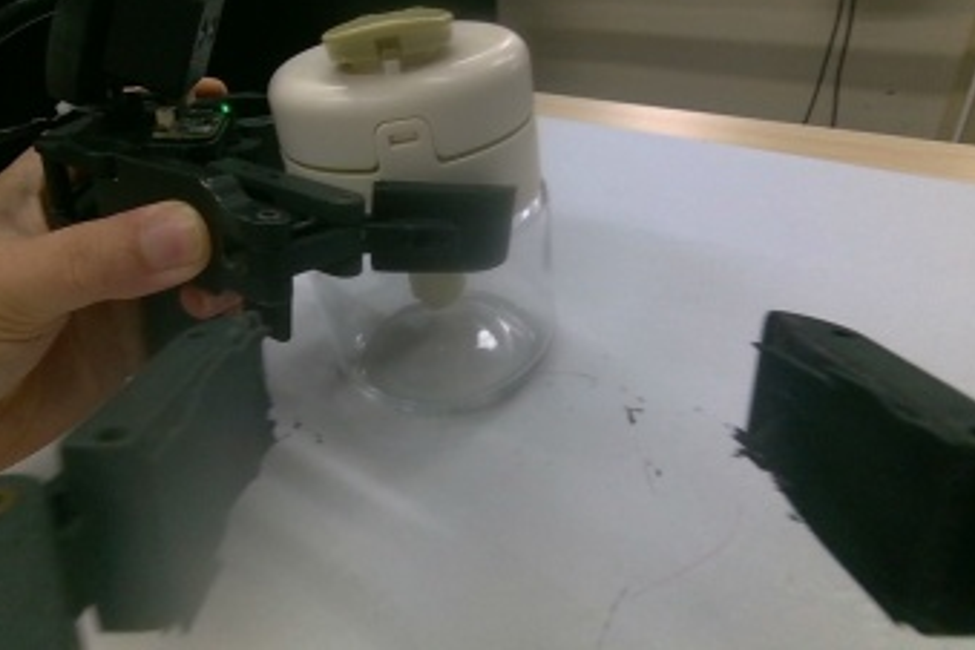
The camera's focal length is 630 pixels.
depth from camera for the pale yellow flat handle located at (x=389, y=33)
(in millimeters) roughly 154 mm
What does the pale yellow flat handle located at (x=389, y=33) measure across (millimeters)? roughly 14 mm
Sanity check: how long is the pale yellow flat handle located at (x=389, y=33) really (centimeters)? roughly 3.0 cm
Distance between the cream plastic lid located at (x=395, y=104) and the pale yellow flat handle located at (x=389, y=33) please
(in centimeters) roughly 1.8 cm
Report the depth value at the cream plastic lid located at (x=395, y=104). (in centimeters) roughly 15.6 cm
